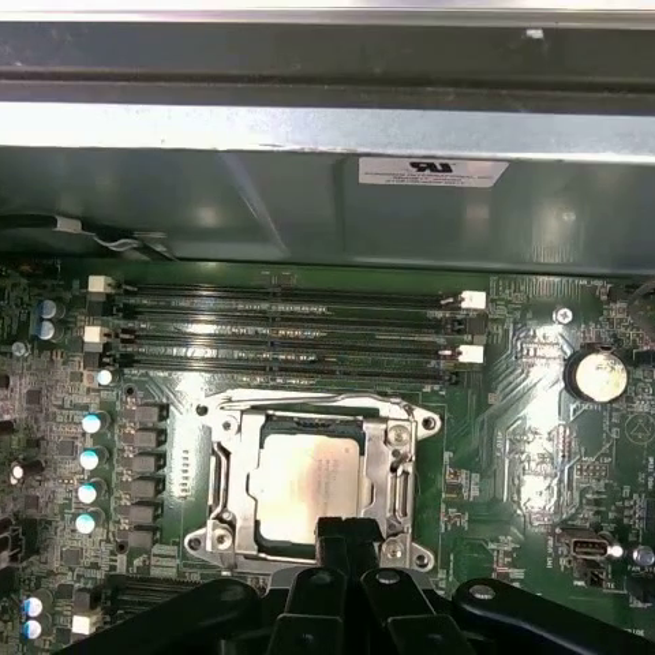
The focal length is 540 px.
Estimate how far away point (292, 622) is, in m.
0.092
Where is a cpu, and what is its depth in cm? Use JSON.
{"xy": [304, 479], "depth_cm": 21.9}
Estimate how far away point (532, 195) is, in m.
0.127
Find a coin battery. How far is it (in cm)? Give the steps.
Position in the image: (595, 373)
Endpoints: (592, 401), (600, 349)
Apparent span = √((600 − 592)² + (401 − 349)²) = 53 px
Physical span ≈ 2.1 cm
Depth = focal length × physical span / apparent span = 540 × 2.1 / 53 = 21.4 cm
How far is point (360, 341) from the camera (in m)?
0.226
